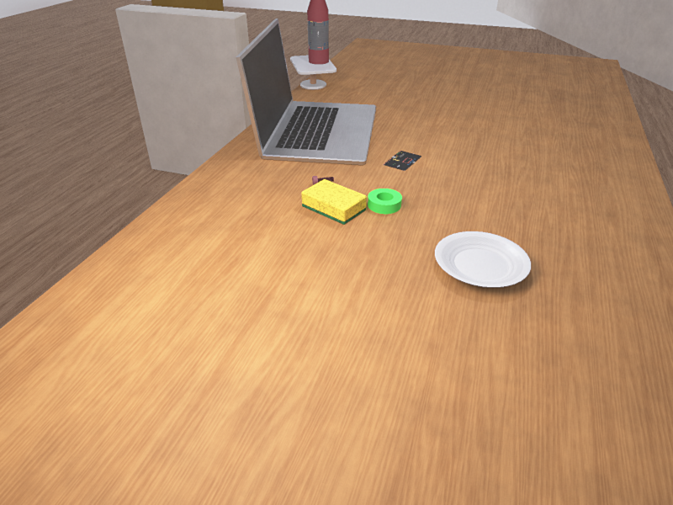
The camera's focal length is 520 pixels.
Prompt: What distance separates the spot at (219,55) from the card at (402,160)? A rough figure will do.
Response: approximately 120 cm

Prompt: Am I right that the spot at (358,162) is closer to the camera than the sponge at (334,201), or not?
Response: no

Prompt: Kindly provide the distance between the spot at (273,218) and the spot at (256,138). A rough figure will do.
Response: approximately 26 cm

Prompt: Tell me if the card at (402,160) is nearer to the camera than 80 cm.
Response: no

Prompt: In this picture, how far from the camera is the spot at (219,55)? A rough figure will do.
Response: approximately 201 cm

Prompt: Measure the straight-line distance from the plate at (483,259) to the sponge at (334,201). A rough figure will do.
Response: approximately 28 cm

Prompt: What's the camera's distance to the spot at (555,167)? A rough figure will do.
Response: approximately 111 cm

